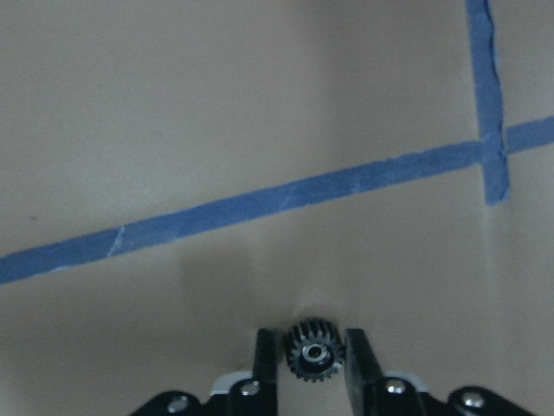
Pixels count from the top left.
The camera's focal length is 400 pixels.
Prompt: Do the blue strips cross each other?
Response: Yes, the blue strips cross near the right side.

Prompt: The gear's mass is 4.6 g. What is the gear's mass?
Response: The gear's mass is 4.6 g.

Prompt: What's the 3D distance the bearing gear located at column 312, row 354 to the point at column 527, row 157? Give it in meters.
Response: 0.110 m

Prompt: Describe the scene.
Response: A small dark toothed gear sits between the two black fingers of a gripper at the bottom of the view. Beneath it is a plain greyish-beige surface marked with strips of blue tape, which cross near the right side.

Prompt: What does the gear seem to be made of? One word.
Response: Metal

